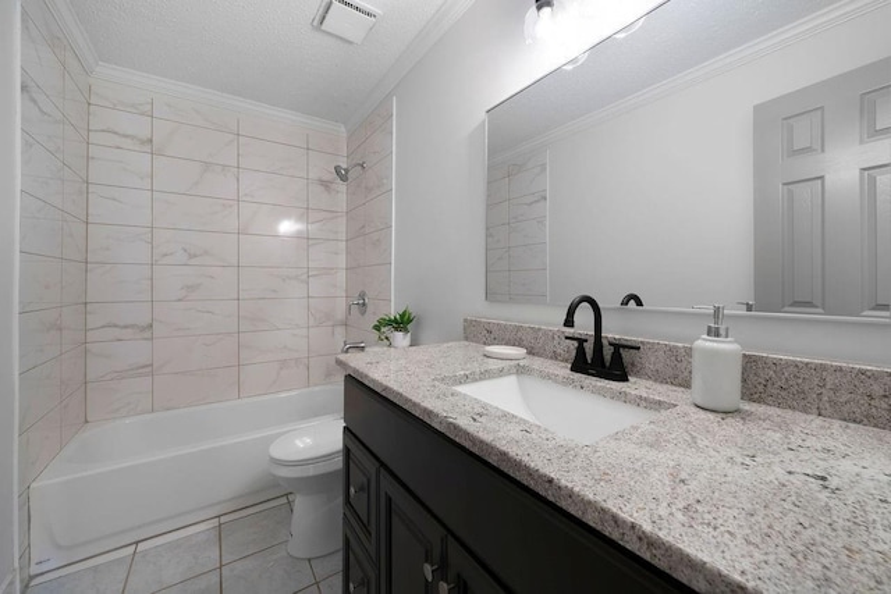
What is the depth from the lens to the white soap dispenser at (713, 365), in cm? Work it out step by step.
Opposite edges: (718, 304), (715, 411)
Physical size across the line of sight ~ 18.9 cm
Apparent size = sqrt((718 - 715)**2 + (411 - 304)**2) = 107 px
Focal length ~ 360 px
Depth = focal length * physical size / apparent size = 360 * 18.9 / 107 = 63.6 cm
